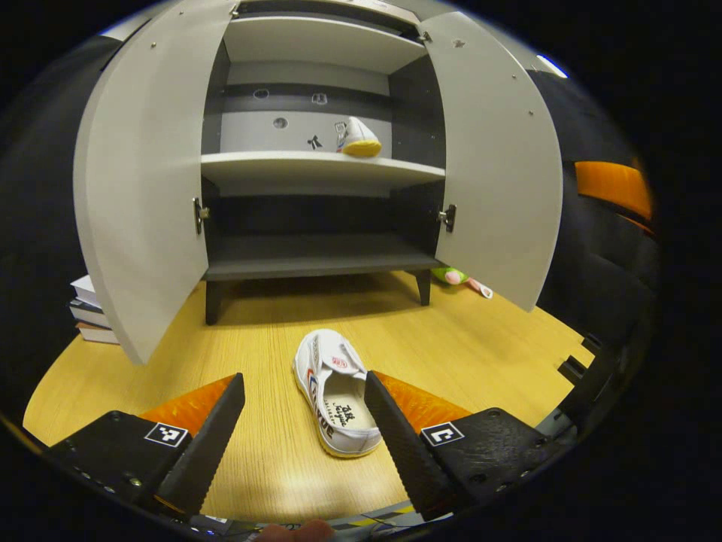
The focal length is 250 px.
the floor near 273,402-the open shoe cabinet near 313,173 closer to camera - The floor
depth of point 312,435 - 0.207m
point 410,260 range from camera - 0.445m
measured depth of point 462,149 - 0.357m
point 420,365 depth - 0.333m
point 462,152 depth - 0.360m
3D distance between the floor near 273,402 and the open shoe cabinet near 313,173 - 0.432m
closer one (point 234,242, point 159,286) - Point 159,286
